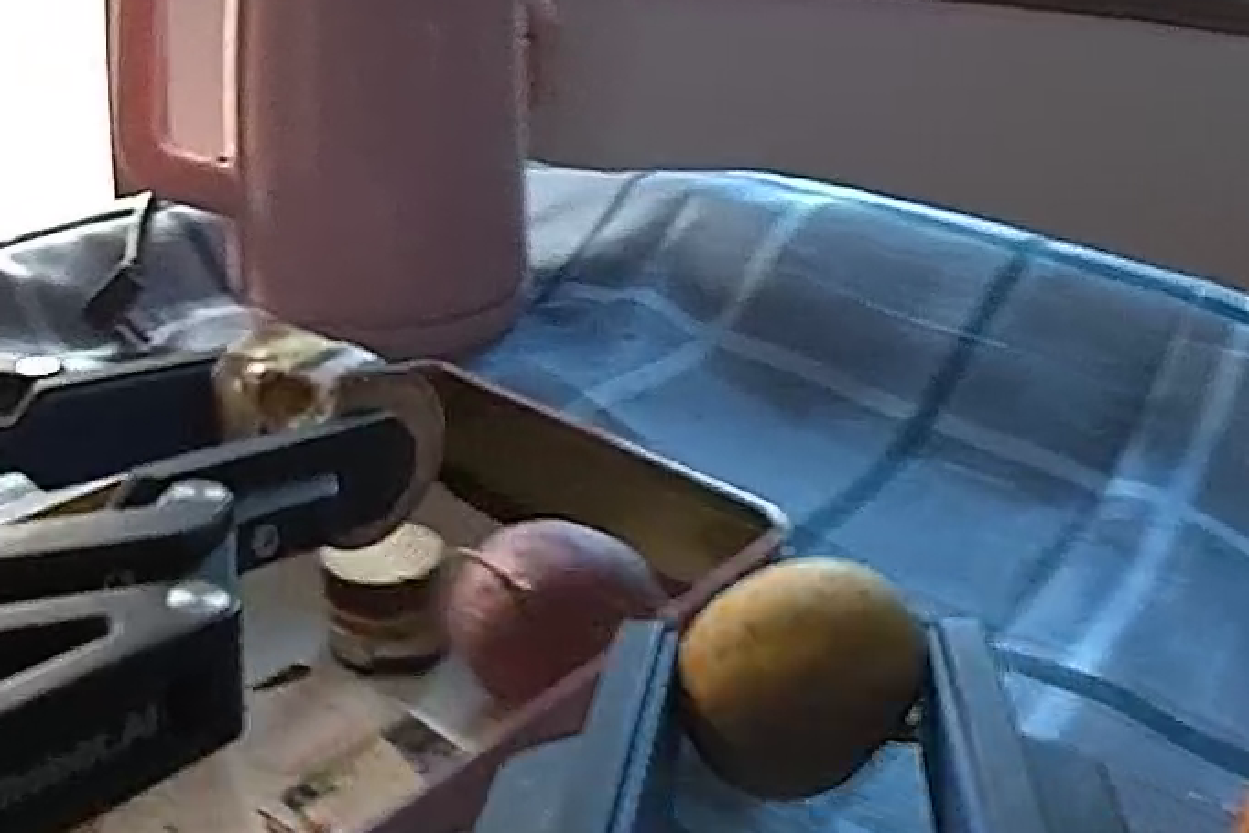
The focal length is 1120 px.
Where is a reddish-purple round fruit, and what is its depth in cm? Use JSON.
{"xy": [550, 603], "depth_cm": 24.8}
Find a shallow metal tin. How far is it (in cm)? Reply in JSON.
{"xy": [623, 484], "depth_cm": 32.0}
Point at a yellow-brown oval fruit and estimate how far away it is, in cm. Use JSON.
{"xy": [804, 676], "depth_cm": 10.6}
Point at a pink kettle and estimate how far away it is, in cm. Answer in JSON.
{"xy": [358, 72], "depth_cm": 42.2}
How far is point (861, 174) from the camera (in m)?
1.447
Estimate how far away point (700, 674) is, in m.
0.110
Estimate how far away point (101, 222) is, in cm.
49.5
